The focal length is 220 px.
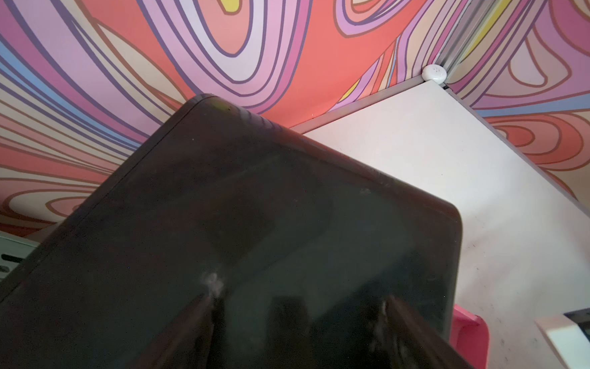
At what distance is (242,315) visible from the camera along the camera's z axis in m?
0.090

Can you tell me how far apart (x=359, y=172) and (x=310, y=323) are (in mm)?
78

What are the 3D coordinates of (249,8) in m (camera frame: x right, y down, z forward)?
(-0.051, -0.185, 0.250)

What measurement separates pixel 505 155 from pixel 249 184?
0.477 m

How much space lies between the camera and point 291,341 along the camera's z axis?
87mm

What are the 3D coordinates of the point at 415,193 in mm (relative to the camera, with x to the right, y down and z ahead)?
(68, 4, 127)

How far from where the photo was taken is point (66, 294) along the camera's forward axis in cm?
9.6

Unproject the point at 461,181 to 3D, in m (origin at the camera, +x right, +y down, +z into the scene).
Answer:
(0.269, -0.005, 0.359)

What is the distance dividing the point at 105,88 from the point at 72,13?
0.065 meters

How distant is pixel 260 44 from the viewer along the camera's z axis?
11.23 inches

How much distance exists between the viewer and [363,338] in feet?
0.287

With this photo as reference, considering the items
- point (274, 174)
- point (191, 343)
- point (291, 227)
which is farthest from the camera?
point (274, 174)

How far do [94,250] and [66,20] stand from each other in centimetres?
20.4

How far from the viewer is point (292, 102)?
384 millimetres

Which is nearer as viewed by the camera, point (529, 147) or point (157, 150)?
point (157, 150)

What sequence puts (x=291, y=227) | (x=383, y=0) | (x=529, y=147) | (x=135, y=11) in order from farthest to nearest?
(x=529, y=147) → (x=383, y=0) → (x=135, y=11) → (x=291, y=227)

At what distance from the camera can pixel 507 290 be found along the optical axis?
284 mm

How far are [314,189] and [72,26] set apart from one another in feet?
0.820

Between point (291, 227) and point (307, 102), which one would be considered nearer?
point (291, 227)

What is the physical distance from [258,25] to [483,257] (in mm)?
406

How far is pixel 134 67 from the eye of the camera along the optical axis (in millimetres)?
236

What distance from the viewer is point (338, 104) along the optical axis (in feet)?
1.471
